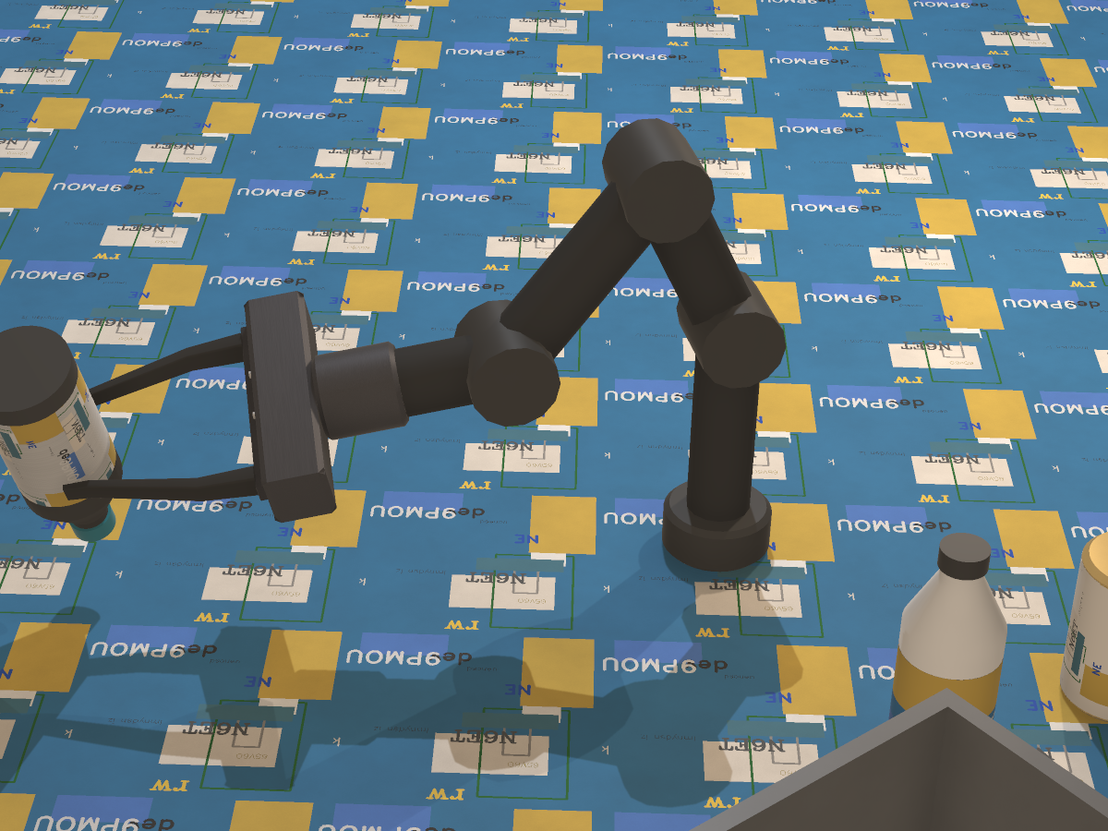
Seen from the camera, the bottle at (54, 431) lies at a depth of 4.6ft.
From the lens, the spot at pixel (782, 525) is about 5.4ft away.
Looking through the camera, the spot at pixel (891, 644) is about 5.0ft away.
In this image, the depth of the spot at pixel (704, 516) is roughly 5.2ft.
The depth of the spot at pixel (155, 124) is 7.3ft.
